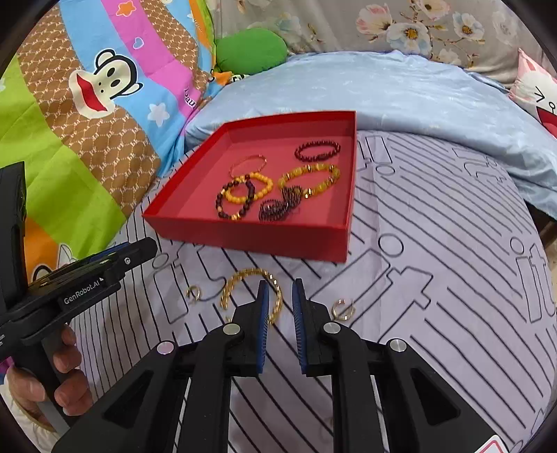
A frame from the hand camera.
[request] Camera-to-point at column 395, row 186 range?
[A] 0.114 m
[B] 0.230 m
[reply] B
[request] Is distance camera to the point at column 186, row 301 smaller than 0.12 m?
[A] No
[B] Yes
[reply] A
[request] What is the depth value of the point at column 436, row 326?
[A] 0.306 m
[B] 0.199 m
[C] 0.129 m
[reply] C
